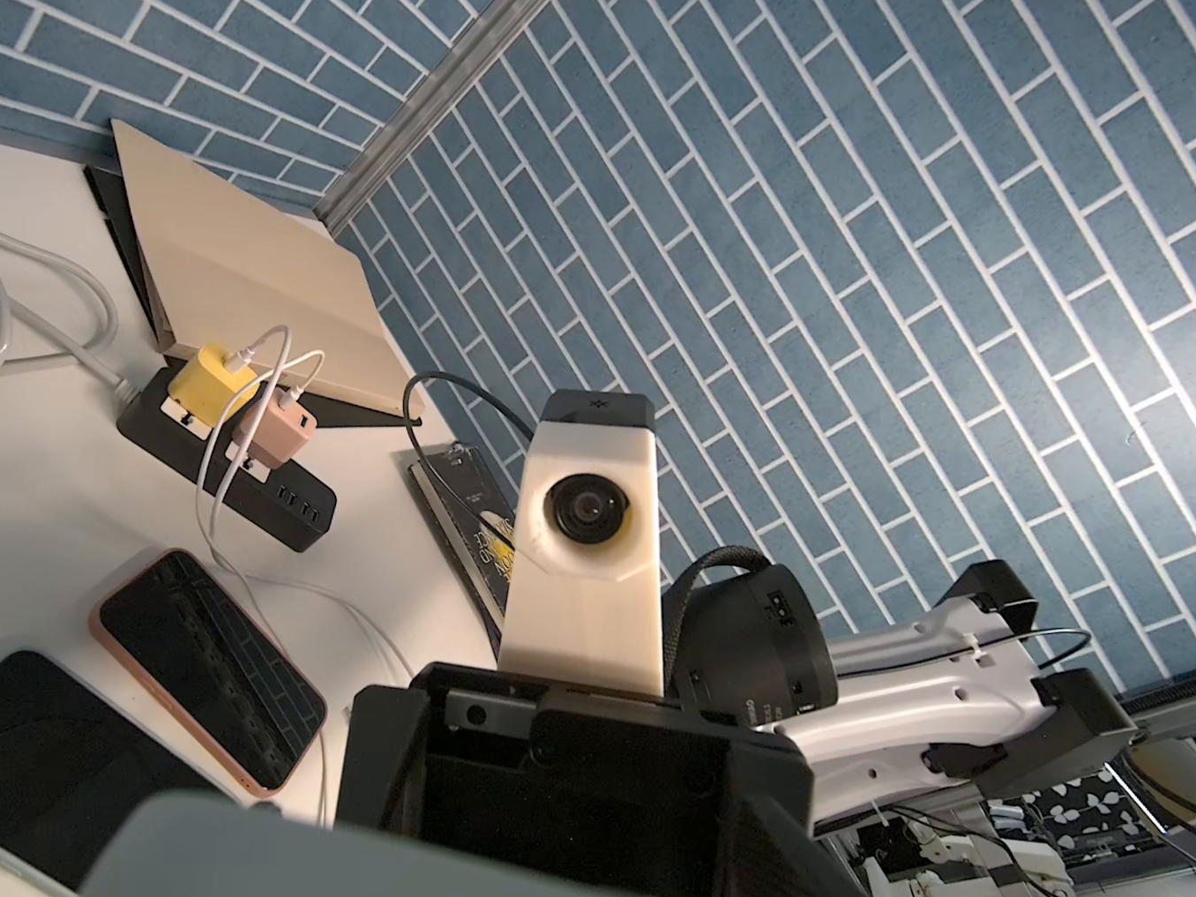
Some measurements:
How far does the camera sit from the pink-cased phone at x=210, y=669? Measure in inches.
14.1 inches
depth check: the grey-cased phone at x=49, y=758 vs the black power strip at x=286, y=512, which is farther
The black power strip
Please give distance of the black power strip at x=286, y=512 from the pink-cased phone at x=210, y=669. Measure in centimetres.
11.8 centimetres
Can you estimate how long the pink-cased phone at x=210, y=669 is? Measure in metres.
0.145 metres
